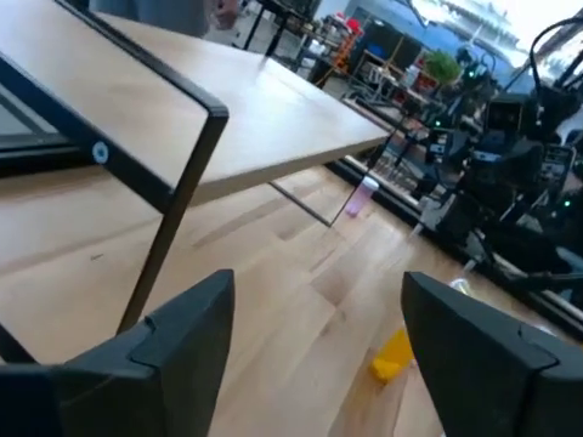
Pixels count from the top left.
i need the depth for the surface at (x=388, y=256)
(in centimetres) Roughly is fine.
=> 56 centimeters.
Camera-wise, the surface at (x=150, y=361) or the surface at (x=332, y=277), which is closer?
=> The surface at (x=150, y=361).
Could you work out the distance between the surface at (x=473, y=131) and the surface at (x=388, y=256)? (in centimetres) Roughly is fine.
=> 22 centimeters.
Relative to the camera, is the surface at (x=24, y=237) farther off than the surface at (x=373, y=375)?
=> Nope.
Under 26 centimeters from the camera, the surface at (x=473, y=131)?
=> Nope.
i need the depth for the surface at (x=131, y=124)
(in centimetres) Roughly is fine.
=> 16 centimeters.
